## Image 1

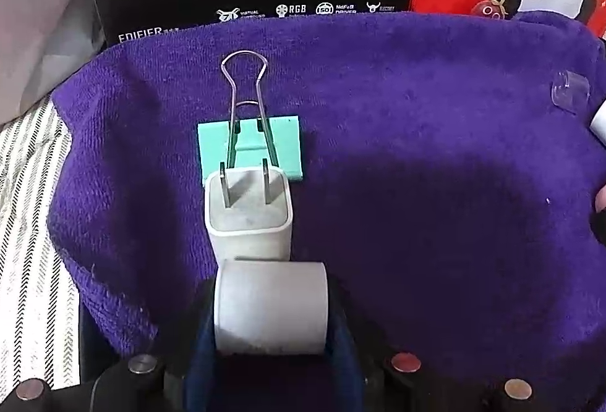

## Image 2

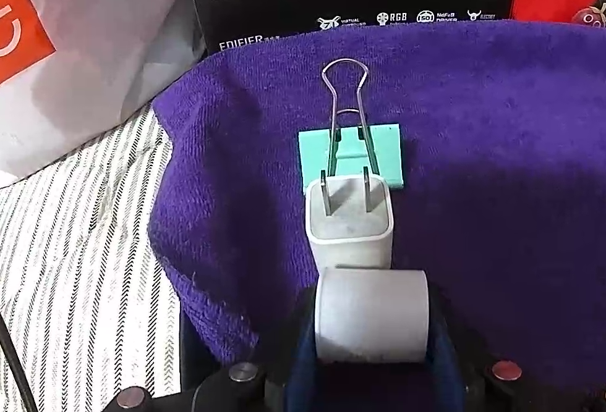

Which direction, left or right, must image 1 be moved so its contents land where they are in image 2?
Right
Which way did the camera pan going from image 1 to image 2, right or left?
Left
